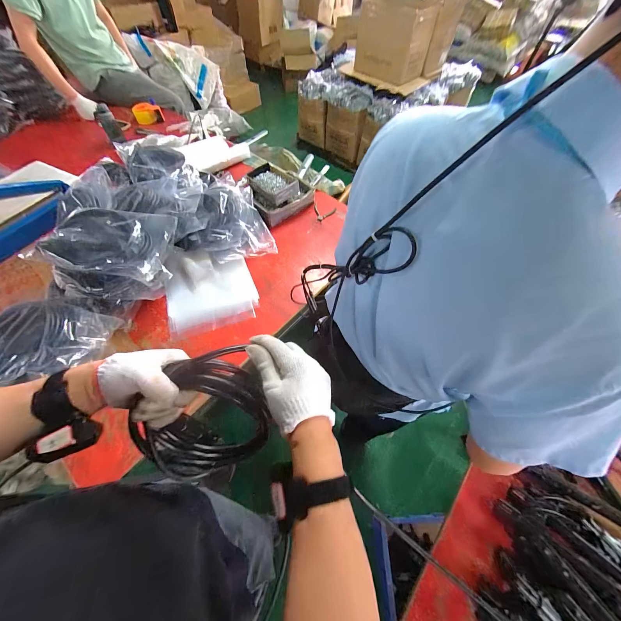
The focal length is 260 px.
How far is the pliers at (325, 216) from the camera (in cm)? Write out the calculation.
Edge pixels: (313, 209), (336, 209)
Real size across the view ≈ 10.0 cm
Size in pixels = 336 - 313 = 23 px
Distance from the camera = focal length · real size / size in pixels = 260 · 10.0 / 23 = 113.0 cm
